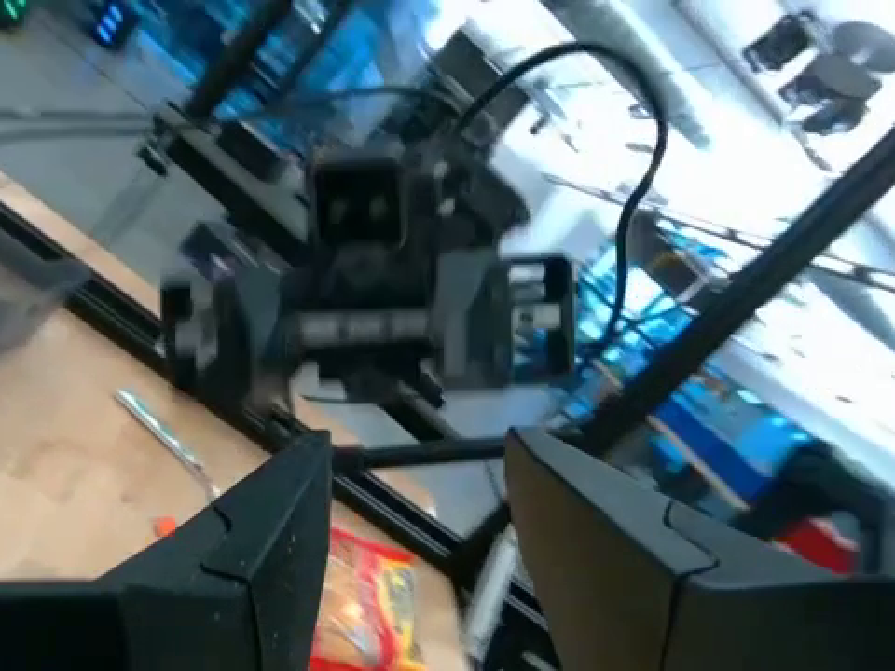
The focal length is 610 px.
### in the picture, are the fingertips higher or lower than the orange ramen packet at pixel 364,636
higher

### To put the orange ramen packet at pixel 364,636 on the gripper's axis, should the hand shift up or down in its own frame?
down

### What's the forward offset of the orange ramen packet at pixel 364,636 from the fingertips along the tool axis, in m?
0.271 m

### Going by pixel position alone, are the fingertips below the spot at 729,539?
no

